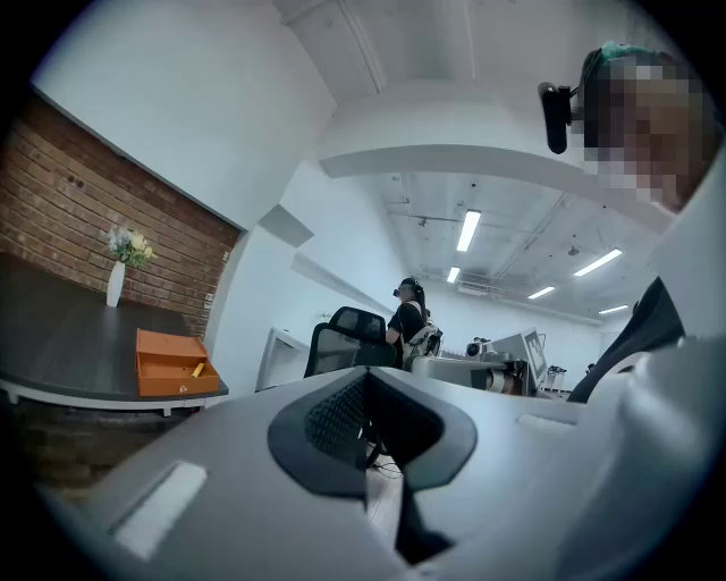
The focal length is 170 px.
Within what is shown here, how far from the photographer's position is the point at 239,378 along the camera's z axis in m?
0.764

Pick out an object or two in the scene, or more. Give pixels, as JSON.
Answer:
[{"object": "box", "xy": [176, 377]}]

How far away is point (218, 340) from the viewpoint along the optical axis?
0.651m

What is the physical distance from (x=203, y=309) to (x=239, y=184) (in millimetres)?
615

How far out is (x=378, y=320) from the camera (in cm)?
80.8

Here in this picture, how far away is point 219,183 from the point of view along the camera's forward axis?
519mm

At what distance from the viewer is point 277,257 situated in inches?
34.66

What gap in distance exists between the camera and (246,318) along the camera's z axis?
77.5 centimetres

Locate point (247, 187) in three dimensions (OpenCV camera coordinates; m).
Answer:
(-0.532, -0.465, 0.644)

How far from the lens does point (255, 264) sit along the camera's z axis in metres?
0.776

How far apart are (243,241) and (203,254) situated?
0.656ft

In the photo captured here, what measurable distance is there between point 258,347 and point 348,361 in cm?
54.6

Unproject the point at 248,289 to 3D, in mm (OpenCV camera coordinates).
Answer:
(-565, 12, 766)

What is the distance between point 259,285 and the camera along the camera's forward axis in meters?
0.813

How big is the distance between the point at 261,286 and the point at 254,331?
253mm
